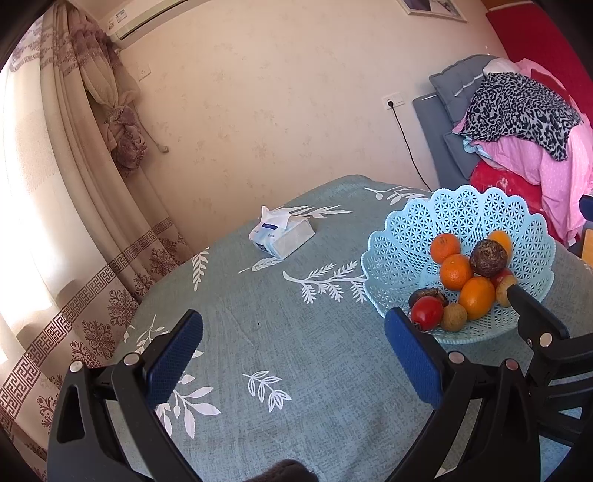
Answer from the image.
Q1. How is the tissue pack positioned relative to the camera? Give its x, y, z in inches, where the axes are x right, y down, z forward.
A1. [-1.1, -0.7, 16.9]

